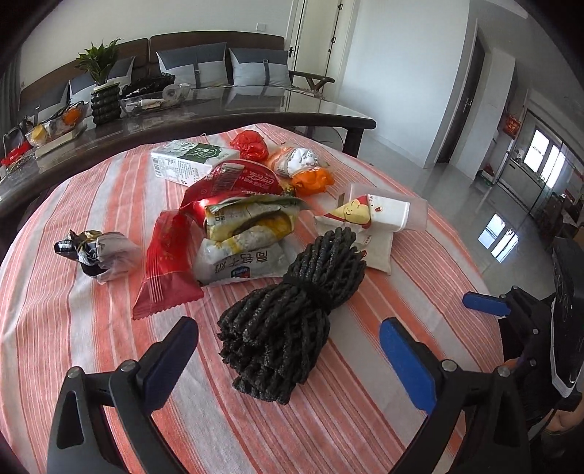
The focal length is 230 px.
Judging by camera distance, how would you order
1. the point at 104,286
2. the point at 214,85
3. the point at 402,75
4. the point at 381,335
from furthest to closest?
the point at 402,75 → the point at 214,85 → the point at 104,286 → the point at 381,335

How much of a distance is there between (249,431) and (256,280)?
0.350 feet

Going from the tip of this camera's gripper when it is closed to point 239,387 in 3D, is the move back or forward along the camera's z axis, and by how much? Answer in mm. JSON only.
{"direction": "back", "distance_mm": 31}

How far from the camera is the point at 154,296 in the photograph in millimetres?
102

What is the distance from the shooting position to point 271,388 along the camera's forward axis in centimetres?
8.7

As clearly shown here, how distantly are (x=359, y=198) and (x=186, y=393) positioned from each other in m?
0.192

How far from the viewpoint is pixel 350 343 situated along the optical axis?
0.141 metres

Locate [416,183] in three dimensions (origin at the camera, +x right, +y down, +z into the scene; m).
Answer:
(1.034, -0.552, 1.529)

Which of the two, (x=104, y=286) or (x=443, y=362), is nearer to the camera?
(x=443, y=362)

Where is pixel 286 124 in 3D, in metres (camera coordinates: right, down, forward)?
(-0.004, -0.312, 0.487)

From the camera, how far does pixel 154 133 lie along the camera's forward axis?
33.5 centimetres

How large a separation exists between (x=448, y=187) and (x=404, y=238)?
211.3cm

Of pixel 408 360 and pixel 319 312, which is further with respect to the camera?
pixel 319 312

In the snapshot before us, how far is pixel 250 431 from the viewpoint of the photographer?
9.3 centimetres

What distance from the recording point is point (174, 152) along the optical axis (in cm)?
22.7

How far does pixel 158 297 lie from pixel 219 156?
0.561 feet

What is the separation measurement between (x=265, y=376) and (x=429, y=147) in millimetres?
2410

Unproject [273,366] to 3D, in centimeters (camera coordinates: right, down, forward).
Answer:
(-0.6, 5.0, 8.9)

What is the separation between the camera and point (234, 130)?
1.266 feet

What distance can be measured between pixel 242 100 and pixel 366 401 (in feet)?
2.426

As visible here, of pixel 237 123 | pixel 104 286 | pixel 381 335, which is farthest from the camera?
pixel 237 123

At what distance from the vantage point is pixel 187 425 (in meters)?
0.088

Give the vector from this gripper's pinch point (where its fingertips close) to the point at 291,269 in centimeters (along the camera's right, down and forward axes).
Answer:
(0.3, -2.4, 0.9)

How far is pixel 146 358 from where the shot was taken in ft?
0.220

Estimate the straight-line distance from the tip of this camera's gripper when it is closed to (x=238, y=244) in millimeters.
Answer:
52

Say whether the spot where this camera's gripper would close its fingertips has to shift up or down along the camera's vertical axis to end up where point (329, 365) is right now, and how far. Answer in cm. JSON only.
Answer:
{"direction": "down", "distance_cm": 3.8}

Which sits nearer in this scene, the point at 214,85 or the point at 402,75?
the point at 214,85
